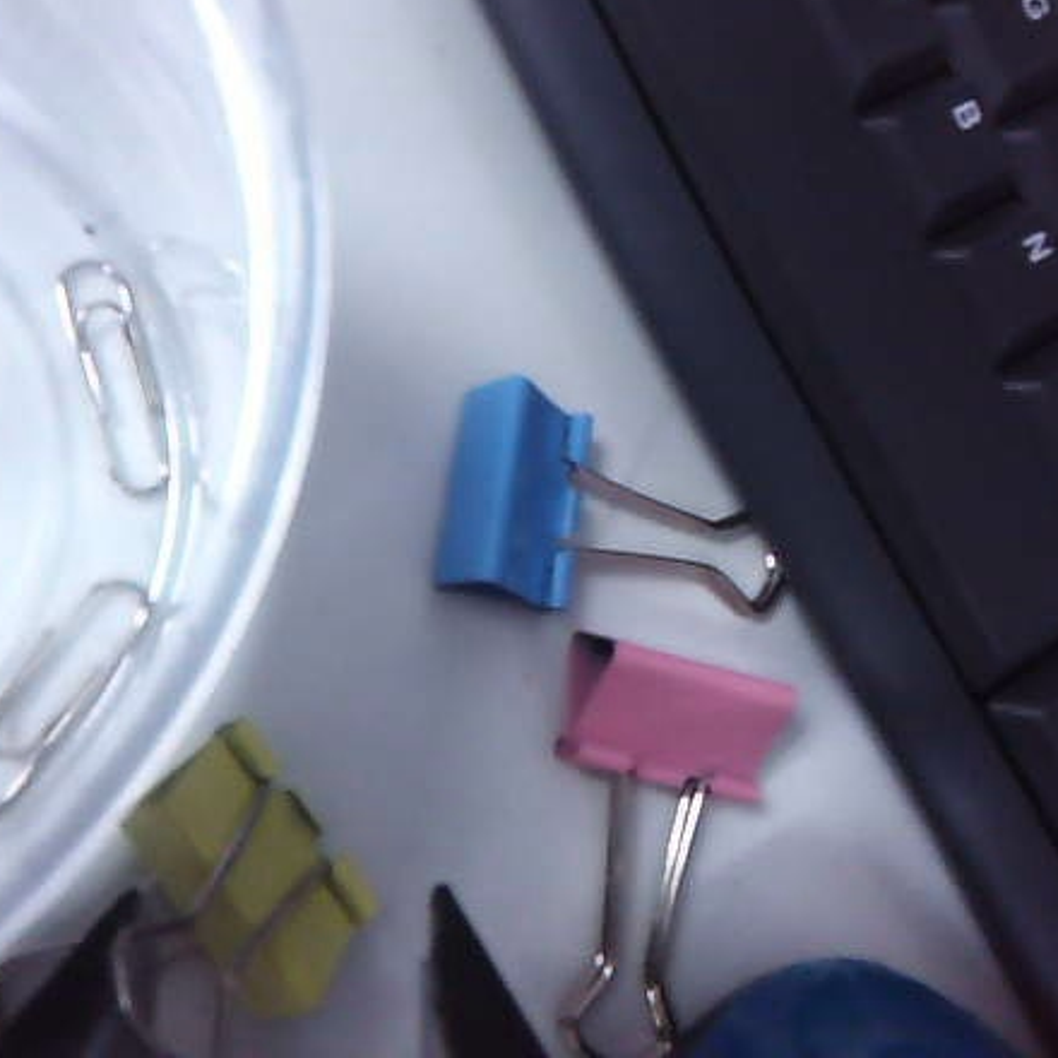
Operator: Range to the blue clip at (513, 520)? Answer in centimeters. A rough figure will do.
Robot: Approximately 13 cm
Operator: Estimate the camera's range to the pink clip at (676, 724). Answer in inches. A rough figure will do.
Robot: Approximately 5 in
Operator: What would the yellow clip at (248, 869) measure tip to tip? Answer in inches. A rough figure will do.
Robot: Approximately 1 in
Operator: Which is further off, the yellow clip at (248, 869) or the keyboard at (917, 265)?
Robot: The keyboard
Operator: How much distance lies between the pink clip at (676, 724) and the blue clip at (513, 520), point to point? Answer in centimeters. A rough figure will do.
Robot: Approximately 3 cm
